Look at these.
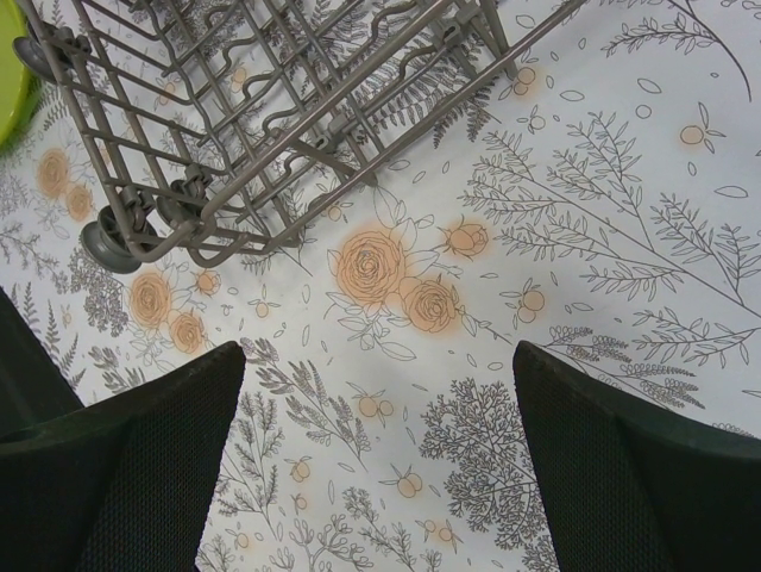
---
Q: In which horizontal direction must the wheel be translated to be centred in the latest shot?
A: Right.
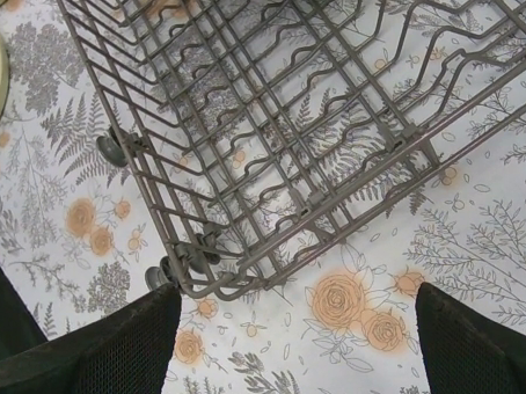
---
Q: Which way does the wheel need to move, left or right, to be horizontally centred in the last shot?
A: Right.
